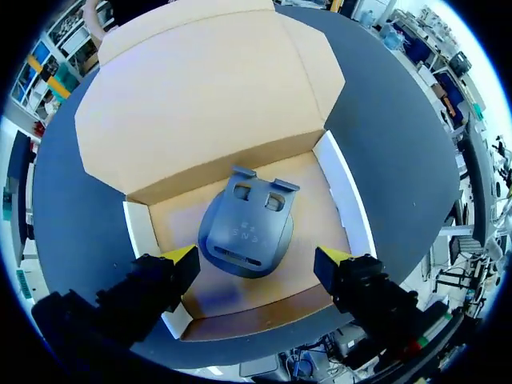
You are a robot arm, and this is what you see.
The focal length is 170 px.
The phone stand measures 0.081 meters across.
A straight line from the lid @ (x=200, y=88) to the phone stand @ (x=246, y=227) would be 0.113 meters long.
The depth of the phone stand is 0.130 meters.
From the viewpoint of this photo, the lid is 0.104 meters away.
